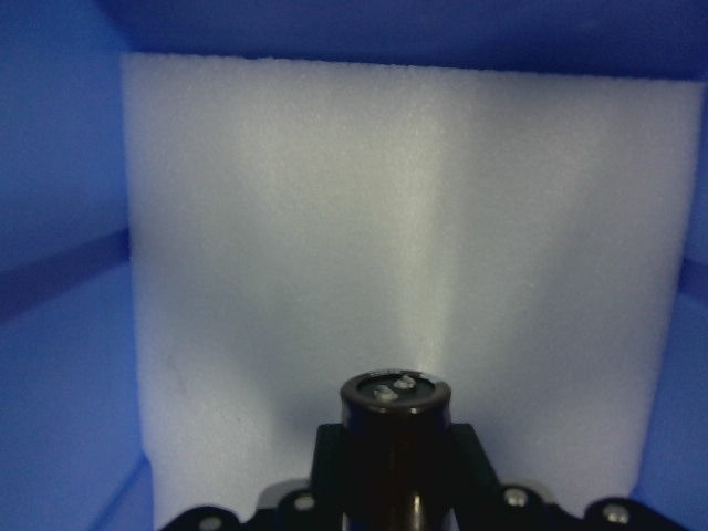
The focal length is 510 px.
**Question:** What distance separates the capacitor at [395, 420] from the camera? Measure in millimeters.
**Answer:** 126 mm

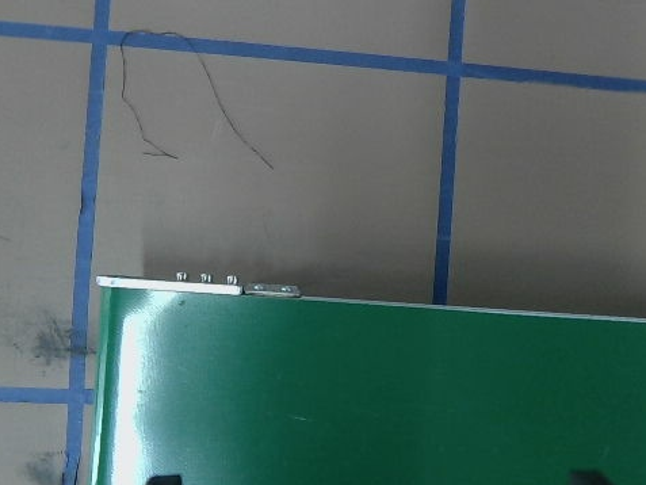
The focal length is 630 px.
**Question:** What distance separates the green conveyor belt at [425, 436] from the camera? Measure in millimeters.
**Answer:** 364 mm

